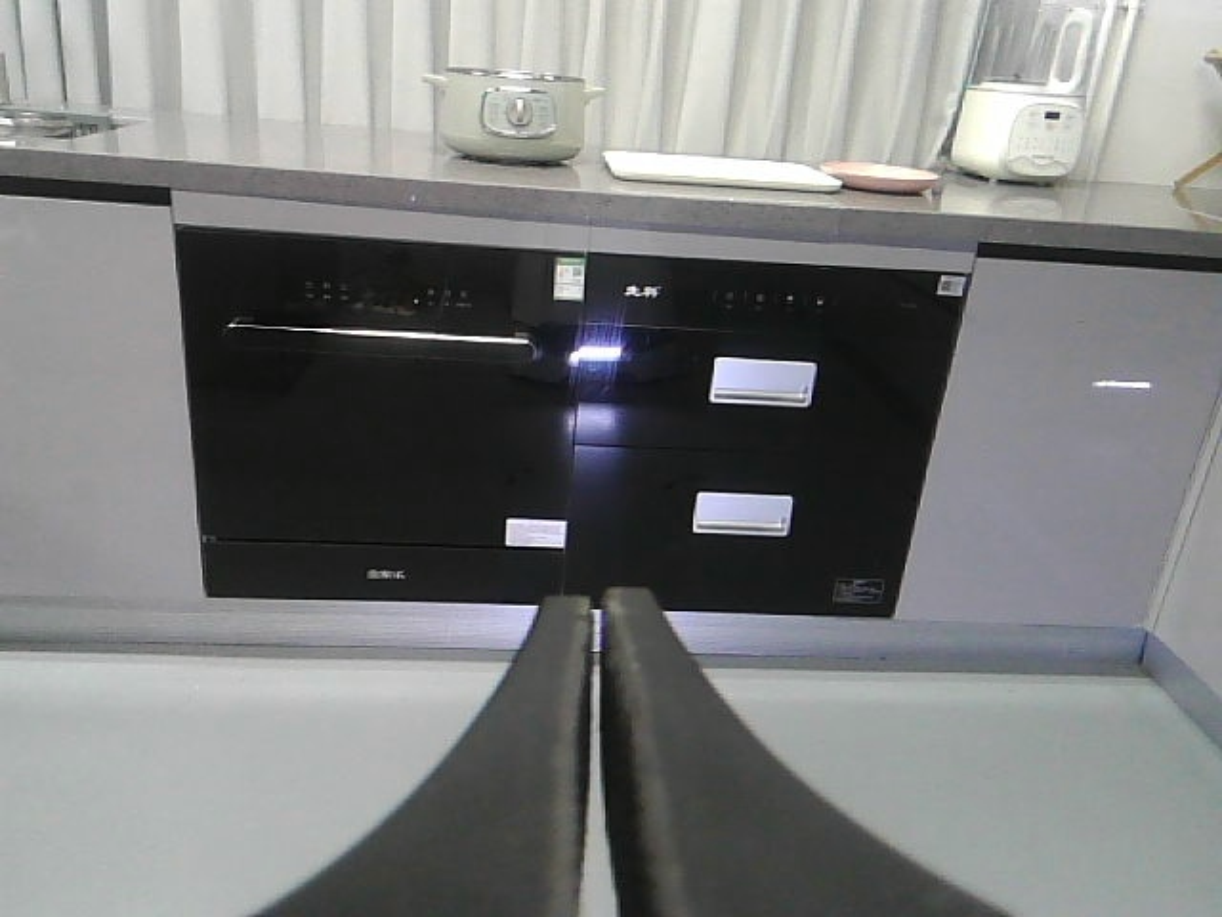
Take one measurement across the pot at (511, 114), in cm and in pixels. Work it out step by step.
Physical span: about 13.4 cm
Opposite edges: (508, 161), (514, 72)
Span in pixels = sqrt((514 - 508)^2 + (161 - 72)^2) = 89 px
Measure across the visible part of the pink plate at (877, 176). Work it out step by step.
Physical span: about 18.5 cm
Opposite edges: (823, 171), (935, 183)
Span in pixels = sqrt((935 - 823)^2 + (183 - 171)^2) = 113 px
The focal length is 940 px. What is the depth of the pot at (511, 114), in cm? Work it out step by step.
Distance = focal length * physical span / span in pixels = 940 * 13.4 / 89 = 141.5 cm
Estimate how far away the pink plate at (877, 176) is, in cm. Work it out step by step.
Distance = focal length * physical span / span in pixels = 940 * 18.5 / 113 = 153.9 cm
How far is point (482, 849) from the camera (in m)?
0.065
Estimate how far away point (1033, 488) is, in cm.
158.2
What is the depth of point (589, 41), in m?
1.850
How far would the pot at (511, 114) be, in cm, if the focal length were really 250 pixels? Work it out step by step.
Distance = focal length * physical span / span in pixels = 250 * 13.4 / 89 = 37.6 cm
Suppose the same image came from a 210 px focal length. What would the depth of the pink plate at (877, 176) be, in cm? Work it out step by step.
Distance = focal length * physical span / span in pixels = 210 * 18.5 / 113 = 34.4 cm
